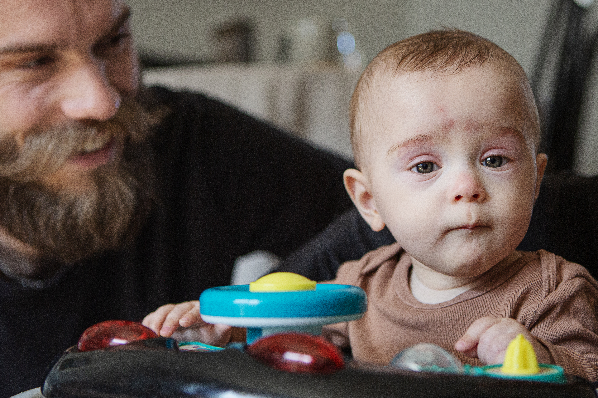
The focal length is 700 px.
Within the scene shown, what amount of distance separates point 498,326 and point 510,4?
3396 millimetres

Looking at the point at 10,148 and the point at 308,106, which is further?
the point at 308,106

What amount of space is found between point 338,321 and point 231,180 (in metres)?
0.83

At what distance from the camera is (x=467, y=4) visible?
3.89 m

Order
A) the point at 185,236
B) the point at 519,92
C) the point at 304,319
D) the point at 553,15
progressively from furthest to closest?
the point at 553,15 → the point at 185,236 → the point at 519,92 → the point at 304,319

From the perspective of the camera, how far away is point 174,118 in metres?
1.38

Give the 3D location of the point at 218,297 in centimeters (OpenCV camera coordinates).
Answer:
(-6, 8, 56)

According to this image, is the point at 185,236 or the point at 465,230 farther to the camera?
the point at 185,236

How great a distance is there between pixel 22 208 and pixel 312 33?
5.51 feet

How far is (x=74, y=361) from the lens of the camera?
0.57 meters

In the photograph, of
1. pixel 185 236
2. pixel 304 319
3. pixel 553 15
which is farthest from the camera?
pixel 553 15

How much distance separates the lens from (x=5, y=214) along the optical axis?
3.89 ft

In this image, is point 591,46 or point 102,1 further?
point 591,46

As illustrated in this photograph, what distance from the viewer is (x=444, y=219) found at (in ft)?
2.05

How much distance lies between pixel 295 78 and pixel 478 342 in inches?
57.1

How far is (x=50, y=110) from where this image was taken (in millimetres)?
1078

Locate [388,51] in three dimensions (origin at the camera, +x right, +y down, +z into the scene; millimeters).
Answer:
(93, -152, 716)

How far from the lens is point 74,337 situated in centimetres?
119

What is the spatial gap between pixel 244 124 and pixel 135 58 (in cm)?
26

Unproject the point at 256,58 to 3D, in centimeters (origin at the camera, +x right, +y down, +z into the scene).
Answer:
(-21, -69, 342)

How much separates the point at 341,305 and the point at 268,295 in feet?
0.19

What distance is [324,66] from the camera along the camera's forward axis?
2.24m

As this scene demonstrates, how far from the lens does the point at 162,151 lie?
134cm
